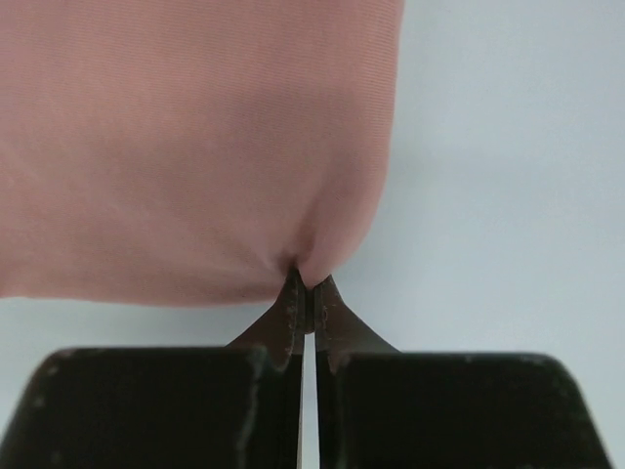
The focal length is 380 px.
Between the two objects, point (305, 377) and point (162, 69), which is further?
point (162, 69)

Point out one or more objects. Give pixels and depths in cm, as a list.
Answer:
- pink shirt [195, 137]: 12.6 cm

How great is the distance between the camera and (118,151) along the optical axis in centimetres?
12.8

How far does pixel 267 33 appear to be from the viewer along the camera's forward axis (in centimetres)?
11.1

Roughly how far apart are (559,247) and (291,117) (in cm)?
11.0

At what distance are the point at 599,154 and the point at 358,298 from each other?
100 mm

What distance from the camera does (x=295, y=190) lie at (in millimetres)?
131

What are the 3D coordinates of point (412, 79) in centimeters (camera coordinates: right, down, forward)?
(3.2, -5.2, 12.4)

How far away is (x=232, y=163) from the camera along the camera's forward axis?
0.129 meters

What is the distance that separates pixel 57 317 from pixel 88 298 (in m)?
0.029

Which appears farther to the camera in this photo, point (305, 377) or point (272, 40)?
point (272, 40)

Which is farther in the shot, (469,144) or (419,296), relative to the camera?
(419,296)

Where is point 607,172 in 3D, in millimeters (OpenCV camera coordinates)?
(100, -22, 130)

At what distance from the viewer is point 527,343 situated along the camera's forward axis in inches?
6.32

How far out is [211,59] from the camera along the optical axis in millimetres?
116

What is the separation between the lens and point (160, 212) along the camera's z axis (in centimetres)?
13.7

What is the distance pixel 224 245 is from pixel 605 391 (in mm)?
177

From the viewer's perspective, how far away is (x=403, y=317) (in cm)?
16.1
